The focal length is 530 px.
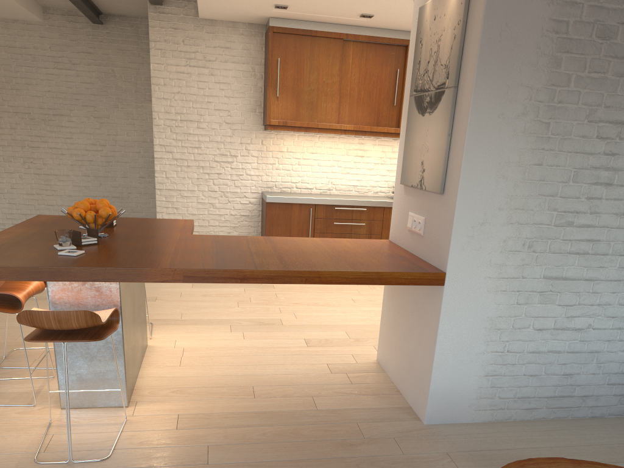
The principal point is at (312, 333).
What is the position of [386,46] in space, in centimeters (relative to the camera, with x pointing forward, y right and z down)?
(618, 87, -334)

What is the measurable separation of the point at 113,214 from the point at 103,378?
0.99 metres

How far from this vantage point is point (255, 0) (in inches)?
205

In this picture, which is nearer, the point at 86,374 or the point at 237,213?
the point at 86,374

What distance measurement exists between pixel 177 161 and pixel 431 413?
4.92 meters

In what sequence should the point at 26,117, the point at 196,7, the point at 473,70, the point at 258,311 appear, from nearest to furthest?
the point at 473,70
the point at 258,311
the point at 196,7
the point at 26,117

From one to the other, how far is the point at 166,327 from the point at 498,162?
2933 millimetres

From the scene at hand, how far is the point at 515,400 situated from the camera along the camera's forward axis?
3.20 meters

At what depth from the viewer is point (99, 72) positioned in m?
7.44

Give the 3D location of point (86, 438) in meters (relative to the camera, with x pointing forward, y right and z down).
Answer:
(2.80, -1.18, 0.55)

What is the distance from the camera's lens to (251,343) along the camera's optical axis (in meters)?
4.23

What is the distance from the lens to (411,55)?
3310mm

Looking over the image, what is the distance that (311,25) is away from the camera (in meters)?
5.93

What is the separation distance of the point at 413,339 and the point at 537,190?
1.10 meters

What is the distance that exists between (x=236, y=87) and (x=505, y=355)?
497 centimetres

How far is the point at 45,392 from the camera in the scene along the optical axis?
3.26m

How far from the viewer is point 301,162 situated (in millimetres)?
6827

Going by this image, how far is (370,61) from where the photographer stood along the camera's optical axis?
20.4 feet

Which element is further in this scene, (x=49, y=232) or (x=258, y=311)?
(x=258, y=311)

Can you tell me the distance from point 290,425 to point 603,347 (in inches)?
75.8

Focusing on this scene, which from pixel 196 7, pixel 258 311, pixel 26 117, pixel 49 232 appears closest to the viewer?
pixel 49 232

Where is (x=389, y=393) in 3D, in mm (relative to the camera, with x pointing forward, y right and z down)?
(3510, 513, 403)

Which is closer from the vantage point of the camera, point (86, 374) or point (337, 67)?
point (86, 374)
